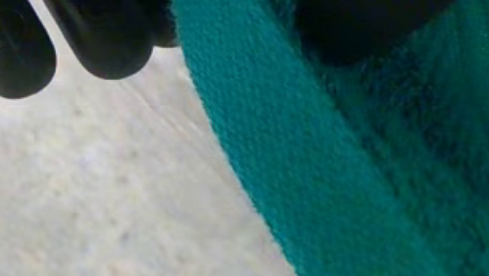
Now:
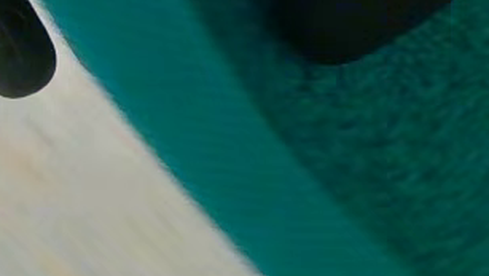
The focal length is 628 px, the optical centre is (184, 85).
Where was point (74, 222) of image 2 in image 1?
out of view
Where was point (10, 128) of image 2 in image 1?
out of view
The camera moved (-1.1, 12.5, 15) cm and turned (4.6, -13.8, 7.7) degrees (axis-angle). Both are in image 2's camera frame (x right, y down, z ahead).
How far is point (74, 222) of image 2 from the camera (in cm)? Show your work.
Match in image 1: out of view, so can't triangulate
Depth ≈ 55.8 cm
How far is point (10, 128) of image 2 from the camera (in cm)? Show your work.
Match in image 1: out of view, so can't triangulate
Depth ≈ 61.2 cm
